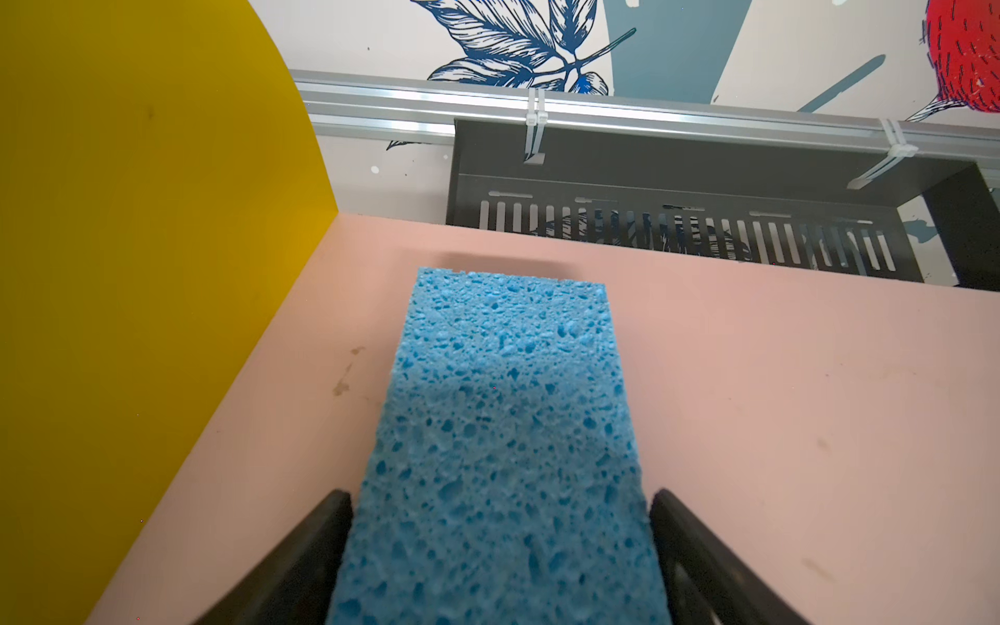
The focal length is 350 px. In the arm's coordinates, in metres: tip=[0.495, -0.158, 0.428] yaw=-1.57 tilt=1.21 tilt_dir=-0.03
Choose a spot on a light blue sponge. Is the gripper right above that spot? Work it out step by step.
Light blue sponge: at (502, 411)
Where the gripper would land: (498, 504)
Gap right in the image: about 0.001 m
Gap up in the image: about 0.021 m
Image right, in the arm's axes = (cos(yaw), sin(yaw)) = (cos(-1.57), sin(-1.57)) = (0.001, -1.000)
Image up, in the arm's axes = (-sin(yaw), cos(yaw)) = (1.000, 0.001)
Move = gap right * image right + gap up * image up = 0.001 * (0.001, -1.000) + 0.021 * (1.000, 0.001) = (0.021, -0.001) m
Goal = tip + move = (0.495, -0.158) + (0.021, -0.001) = (0.516, -0.159) m
Distance to move = sqrt(0.021^2 + (-0.001)^2) = 0.021 m
Lined up (within 0.02 m)? 0.021 >= 0.02, so no
